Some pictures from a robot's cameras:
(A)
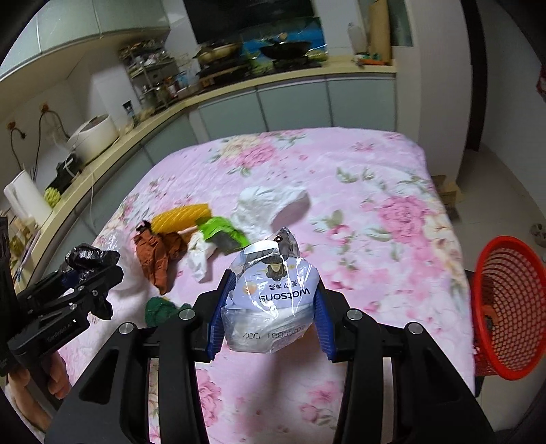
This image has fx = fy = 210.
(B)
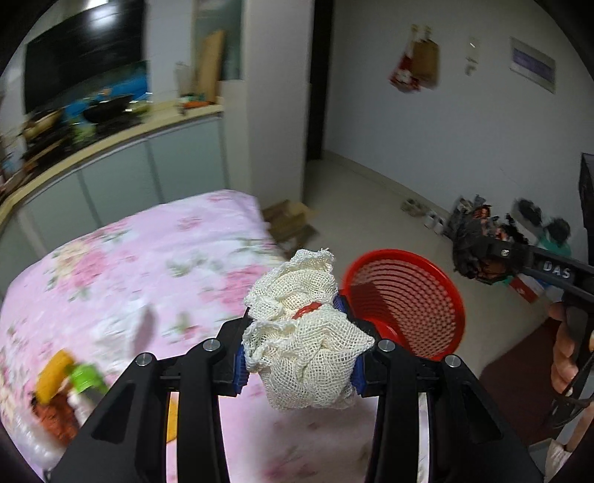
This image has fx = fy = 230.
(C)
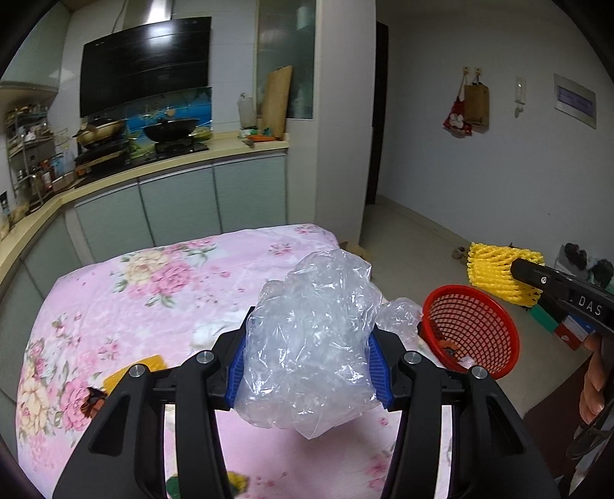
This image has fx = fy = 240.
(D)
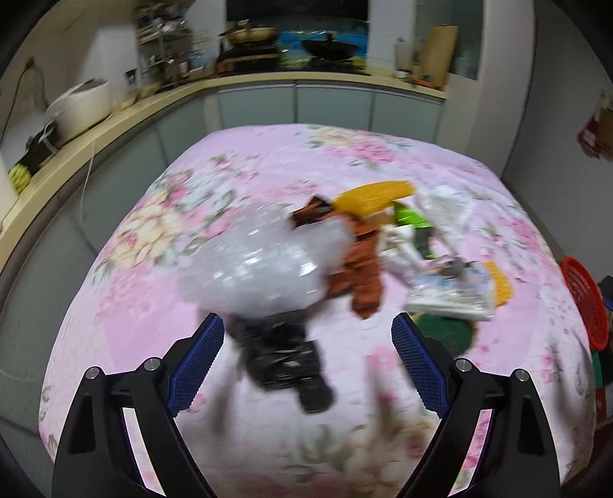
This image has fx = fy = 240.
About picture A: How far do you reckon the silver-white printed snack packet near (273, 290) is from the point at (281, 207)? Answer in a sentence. It's about 6.0 inches.
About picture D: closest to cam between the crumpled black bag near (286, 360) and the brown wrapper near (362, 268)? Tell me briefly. Should be the crumpled black bag.
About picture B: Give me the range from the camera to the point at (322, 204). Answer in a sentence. The camera is 66.0 inches from the point at (322, 204).
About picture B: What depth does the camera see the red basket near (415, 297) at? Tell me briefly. Looks like 15.0 inches.
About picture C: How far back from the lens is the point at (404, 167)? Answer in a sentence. It's roughly 80.9 inches from the lens.
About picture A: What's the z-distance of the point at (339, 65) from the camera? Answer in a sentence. That's 33.1 inches.
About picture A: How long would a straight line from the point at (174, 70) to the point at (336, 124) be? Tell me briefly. ~51.9 inches
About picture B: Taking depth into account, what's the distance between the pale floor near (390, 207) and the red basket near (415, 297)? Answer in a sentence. They're about 58.2 inches apart.
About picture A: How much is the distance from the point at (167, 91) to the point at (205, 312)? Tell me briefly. roughly 59.9 inches
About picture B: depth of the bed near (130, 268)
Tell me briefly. 11.1 inches or so.
